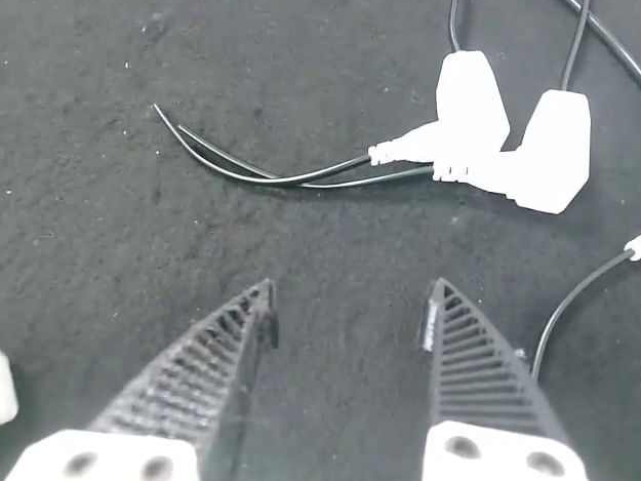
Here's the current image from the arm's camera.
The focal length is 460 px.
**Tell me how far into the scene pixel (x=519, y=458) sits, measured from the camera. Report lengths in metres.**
0.075

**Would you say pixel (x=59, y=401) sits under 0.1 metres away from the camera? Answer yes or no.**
no

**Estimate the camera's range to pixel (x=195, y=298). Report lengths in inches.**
8.0

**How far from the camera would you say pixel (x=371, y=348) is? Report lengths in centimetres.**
19.0

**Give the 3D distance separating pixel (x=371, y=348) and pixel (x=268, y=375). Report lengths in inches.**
1.7

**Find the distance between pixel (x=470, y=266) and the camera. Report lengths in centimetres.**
20.1

